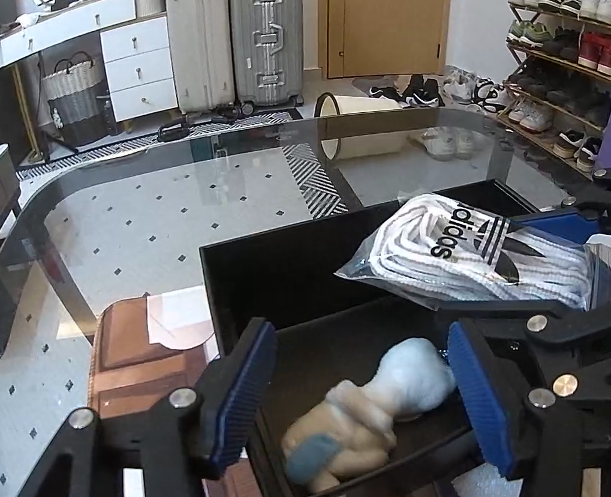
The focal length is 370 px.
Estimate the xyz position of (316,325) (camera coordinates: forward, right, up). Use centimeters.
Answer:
(21.4, 0.6, -4.5)

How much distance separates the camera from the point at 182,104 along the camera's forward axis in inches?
65.98

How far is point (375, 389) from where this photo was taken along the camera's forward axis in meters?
0.155

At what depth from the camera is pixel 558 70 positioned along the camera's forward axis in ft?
4.189

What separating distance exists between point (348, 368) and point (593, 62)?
1.561 meters

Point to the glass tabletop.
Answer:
(172, 215)

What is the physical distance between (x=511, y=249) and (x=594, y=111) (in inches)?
60.62

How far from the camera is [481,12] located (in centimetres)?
177.7

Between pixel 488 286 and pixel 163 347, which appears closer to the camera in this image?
pixel 488 286

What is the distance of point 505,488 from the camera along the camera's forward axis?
0.350 ft

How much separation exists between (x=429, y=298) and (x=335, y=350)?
0.259 feet

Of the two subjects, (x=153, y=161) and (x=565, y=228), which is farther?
(x=153, y=161)

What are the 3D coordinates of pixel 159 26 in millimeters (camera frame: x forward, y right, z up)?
(1412, -730, 1015)

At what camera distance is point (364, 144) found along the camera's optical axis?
0.477 m

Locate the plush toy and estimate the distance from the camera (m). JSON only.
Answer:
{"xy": [364, 421], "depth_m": 0.140}

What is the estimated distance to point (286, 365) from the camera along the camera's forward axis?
194 mm

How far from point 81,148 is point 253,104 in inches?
38.68

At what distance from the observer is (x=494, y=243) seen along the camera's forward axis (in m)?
0.137

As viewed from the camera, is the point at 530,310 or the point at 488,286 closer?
the point at 530,310
